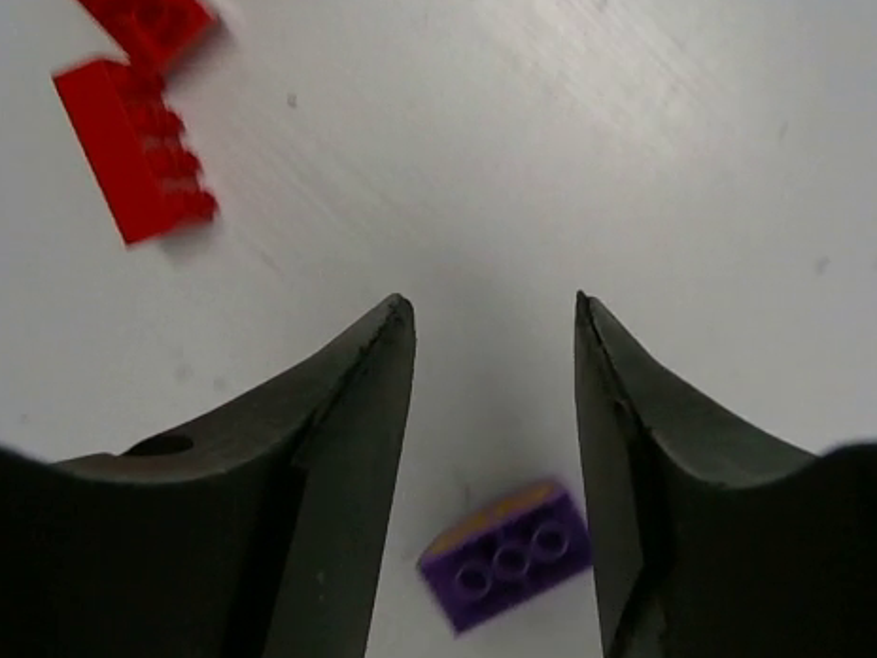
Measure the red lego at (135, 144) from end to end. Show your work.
Real span ≈ 6.2 cm
Edge pixels: (98, 59), (173, 229)
Span in the image = sqrt((173 - 98)^2 + (229 - 59)^2) = 186 px
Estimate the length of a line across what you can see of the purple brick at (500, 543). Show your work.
Real span ≈ 3.6 cm
Edge pixels: (483, 509), (528, 599)
Span in the image = sqrt((528 - 483)^2 + (599 - 509)^2) = 101 px
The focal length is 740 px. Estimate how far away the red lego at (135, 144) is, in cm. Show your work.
Depth = focal length * real span / span in the image = 740 * 6.2 / 186 = 24.7 cm
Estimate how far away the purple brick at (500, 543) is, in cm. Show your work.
Depth = focal length * real span / span in the image = 740 * 3.6 / 101 = 26.4 cm
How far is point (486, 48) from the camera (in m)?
0.275
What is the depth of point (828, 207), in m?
0.278
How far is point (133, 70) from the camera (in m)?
0.255
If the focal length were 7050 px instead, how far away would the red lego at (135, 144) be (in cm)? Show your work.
Depth = focal length * real span / span in the image = 7050 * 6.2 / 186 = 235.0 cm
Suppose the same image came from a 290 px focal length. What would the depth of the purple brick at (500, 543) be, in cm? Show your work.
Depth = focal length * real span / span in the image = 290 * 3.6 / 101 = 10.3 cm
